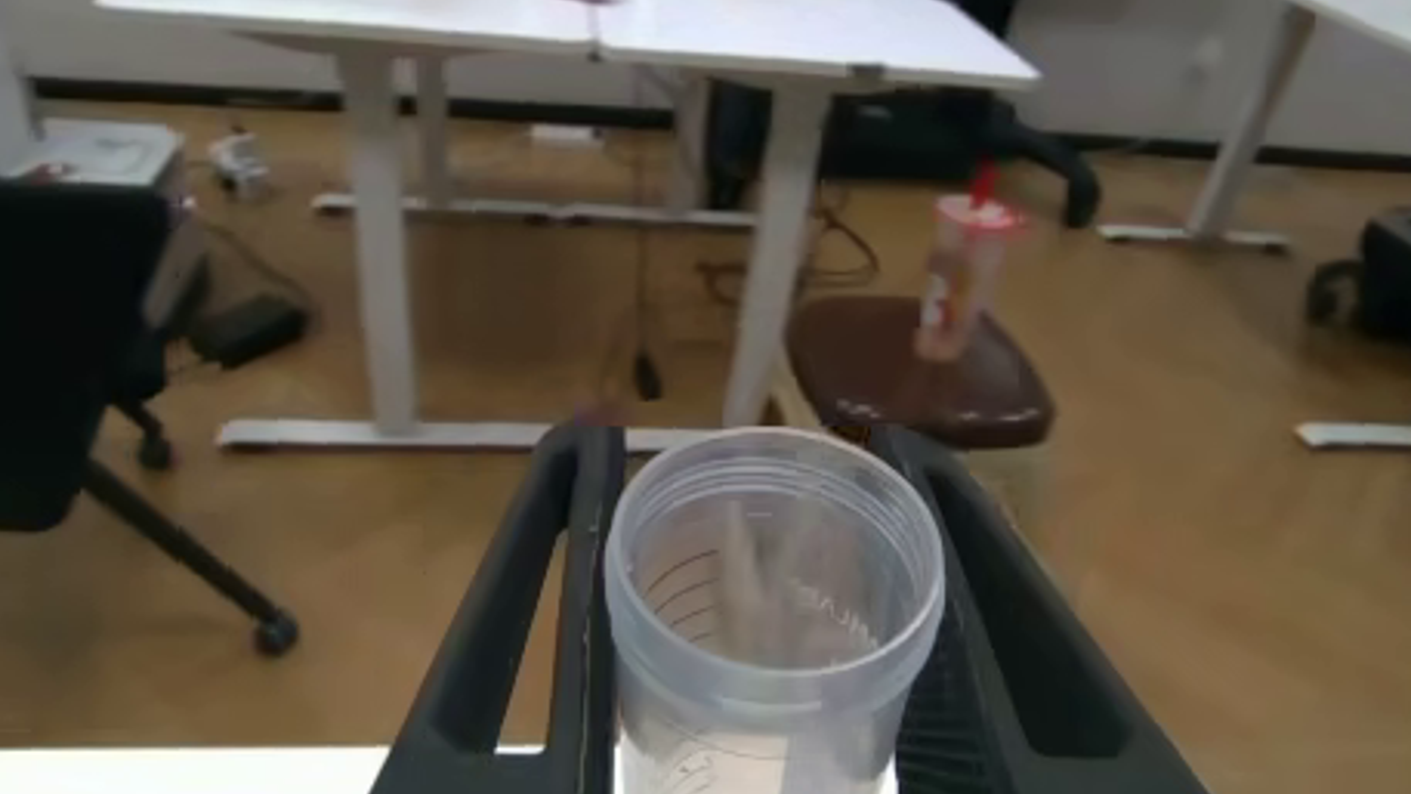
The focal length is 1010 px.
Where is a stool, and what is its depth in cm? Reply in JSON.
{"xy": [853, 384], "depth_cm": 113.9}
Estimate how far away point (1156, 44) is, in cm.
308.3
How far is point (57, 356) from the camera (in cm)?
89.9
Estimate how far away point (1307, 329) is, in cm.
239.0
